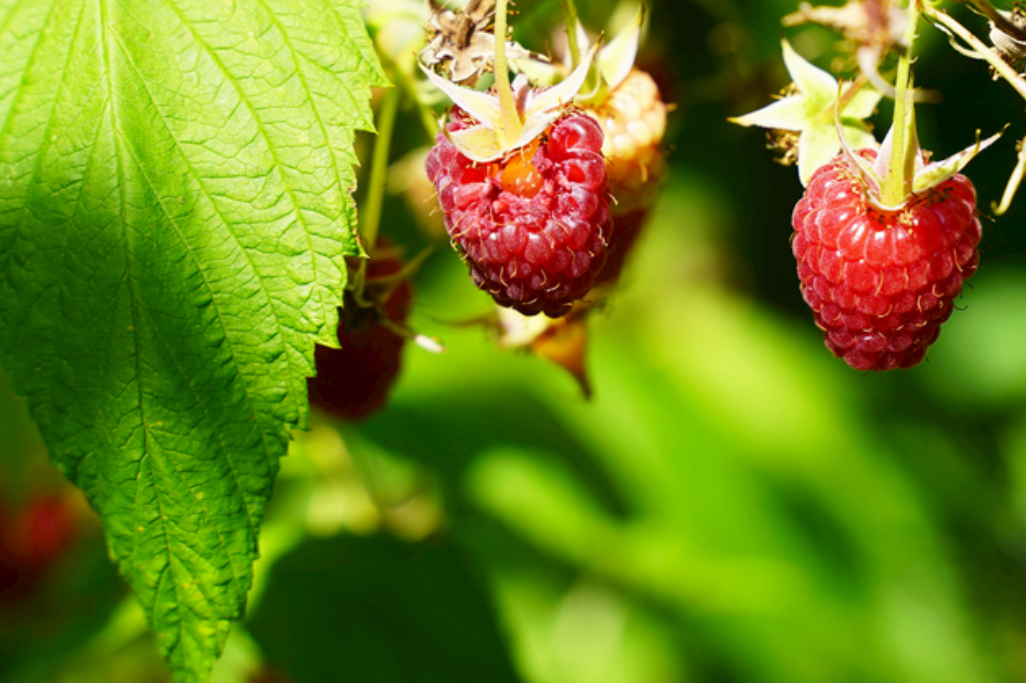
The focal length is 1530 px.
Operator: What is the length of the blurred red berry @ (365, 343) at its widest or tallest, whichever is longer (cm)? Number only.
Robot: 1.8
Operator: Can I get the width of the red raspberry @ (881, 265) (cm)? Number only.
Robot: 1.8
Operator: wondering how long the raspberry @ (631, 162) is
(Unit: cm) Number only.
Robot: 2.0
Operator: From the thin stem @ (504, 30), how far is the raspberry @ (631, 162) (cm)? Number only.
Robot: 2.4
